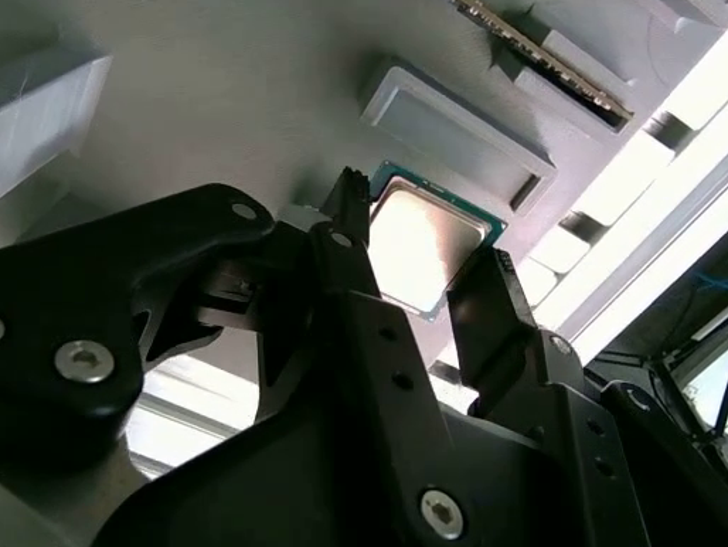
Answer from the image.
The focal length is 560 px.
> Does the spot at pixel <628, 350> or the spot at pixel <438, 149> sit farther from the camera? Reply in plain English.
The farther one is the spot at pixel <628, 350>.
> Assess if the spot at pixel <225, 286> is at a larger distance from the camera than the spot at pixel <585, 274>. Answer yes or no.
no
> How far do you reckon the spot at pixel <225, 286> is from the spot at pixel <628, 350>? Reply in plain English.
Around 135.6 centimetres.
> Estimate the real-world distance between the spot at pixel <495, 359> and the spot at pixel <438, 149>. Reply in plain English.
They're about 6.4 centimetres apart.
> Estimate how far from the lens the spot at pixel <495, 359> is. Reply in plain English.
Depth: 13.2 centimetres.
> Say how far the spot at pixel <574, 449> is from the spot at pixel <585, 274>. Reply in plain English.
It comes to 13.1 centimetres.
